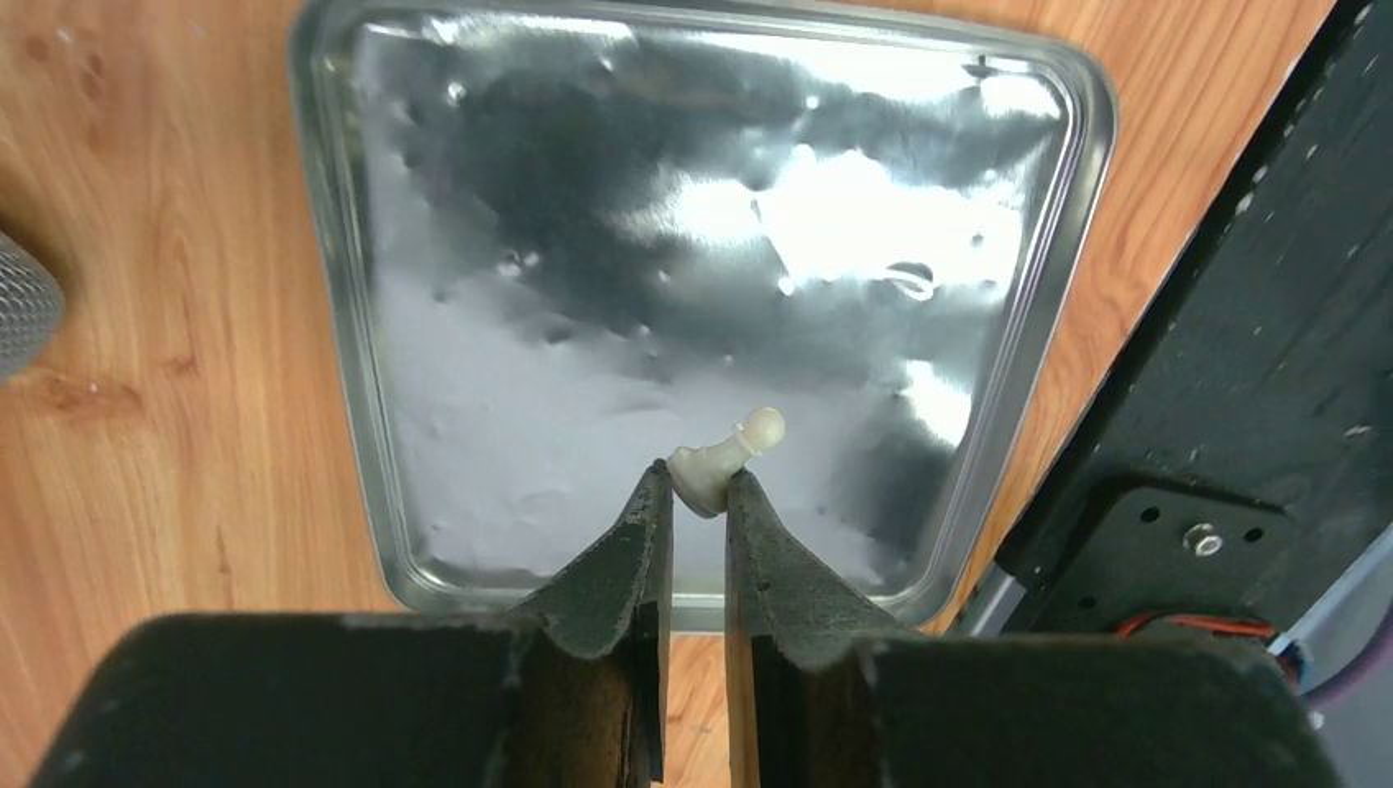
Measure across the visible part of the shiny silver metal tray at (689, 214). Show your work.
Real size ~ 19.3 cm
Opposite edges: (333, 300), (1055, 317)
Apparent size = sqrt((1055 - 333)**2 + (317 - 300)**2) = 722 px
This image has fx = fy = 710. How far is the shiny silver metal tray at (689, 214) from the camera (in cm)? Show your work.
Distance = focal length * real size / apparent size = 710 * 19.3 / 722 = 19.0 cm
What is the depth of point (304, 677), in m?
0.033
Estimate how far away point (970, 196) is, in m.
0.179
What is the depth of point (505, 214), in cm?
17.5
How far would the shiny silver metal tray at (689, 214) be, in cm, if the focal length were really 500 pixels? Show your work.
Distance = focal length * real size / apparent size = 500 * 19.3 / 722 = 13.4 cm
